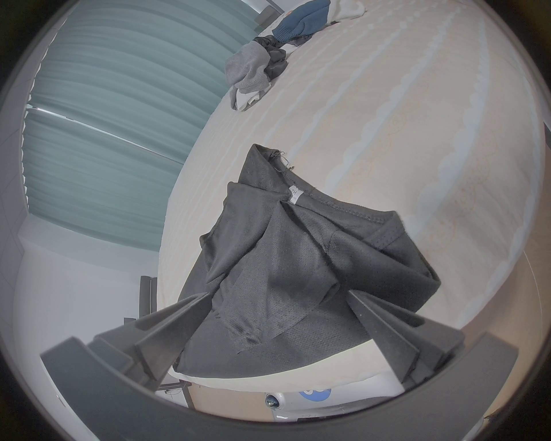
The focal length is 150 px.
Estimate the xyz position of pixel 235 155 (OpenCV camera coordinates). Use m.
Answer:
(-0.087, -0.142, 0.302)

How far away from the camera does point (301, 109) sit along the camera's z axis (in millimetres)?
187

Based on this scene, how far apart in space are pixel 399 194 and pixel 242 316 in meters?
0.176

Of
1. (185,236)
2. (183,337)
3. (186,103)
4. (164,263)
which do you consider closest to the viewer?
(183,337)

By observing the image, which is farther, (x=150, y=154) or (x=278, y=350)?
(x=150, y=154)

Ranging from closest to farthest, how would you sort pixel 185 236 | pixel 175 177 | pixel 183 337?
pixel 183 337, pixel 185 236, pixel 175 177

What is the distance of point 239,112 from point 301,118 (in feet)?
1.086

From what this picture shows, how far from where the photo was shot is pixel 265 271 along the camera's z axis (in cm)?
13.5

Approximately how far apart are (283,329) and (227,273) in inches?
4.69

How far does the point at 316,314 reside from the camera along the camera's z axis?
9.6 centimetres

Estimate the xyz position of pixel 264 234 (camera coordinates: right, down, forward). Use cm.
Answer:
(-1.2, 1.4, 15.4)

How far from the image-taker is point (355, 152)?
117mm

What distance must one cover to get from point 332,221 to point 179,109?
65.49 inches

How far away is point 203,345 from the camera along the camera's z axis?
7.81 inches

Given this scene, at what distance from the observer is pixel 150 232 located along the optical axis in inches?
71.82

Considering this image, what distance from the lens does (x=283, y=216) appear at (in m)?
0.136

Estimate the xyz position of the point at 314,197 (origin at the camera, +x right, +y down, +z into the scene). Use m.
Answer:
(0.037, -0.022, 0.137)

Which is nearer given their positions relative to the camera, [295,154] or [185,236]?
[295,154]

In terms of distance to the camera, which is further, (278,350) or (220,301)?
(220,301)

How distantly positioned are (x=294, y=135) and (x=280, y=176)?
0.068 meters

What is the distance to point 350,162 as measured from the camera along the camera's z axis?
0.120m

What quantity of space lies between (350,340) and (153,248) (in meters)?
2.891

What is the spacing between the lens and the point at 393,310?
0.054m
